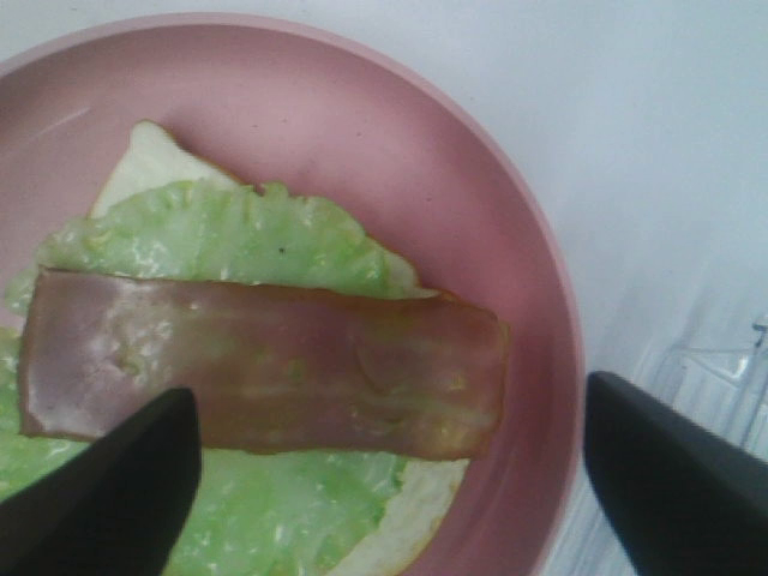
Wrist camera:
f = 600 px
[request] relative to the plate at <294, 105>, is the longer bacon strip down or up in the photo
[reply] Down
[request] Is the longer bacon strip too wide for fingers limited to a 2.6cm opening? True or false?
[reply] True
